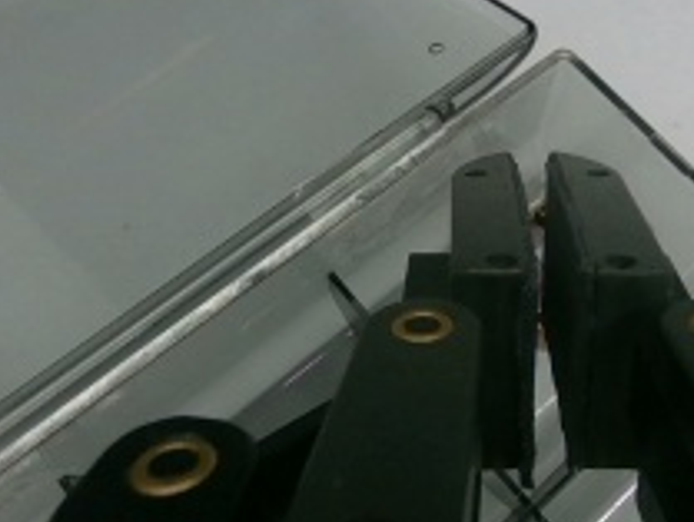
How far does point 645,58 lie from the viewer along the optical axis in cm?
18.9

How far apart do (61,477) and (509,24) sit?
0.498 ft

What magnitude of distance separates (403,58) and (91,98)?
0.08 metres

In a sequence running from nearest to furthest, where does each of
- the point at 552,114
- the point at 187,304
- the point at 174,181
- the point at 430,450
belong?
the point at 430,450, the point at 187,304, the point at 552,114, the point at 174,181

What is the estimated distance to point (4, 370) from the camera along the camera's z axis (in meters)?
0.17

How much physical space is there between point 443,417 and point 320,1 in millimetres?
162

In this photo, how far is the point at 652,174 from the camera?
5.39 inches

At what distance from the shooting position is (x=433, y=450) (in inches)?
2.38

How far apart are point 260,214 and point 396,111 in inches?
1.73

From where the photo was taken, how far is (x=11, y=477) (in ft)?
0.41

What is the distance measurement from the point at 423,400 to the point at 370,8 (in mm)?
157

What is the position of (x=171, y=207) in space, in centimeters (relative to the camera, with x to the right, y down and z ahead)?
(-4.1, -1.3, 18.2)

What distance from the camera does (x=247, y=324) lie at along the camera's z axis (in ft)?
0.50

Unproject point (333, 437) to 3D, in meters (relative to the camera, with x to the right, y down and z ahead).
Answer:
(-0.001, 0.015, 0.063)

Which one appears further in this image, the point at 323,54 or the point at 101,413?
the point at 323,54

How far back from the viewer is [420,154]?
0.447ft

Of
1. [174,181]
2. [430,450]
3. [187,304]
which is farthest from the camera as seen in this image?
[174,181]

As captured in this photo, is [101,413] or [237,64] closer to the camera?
[101,413]

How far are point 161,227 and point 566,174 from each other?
107 mm

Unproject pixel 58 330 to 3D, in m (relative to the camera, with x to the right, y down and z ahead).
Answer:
(-0.062, 0.015, 0.174)

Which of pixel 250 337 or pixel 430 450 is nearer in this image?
pixel 430 450

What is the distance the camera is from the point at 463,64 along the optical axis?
192 millimetres

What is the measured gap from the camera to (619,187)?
0.10 metres
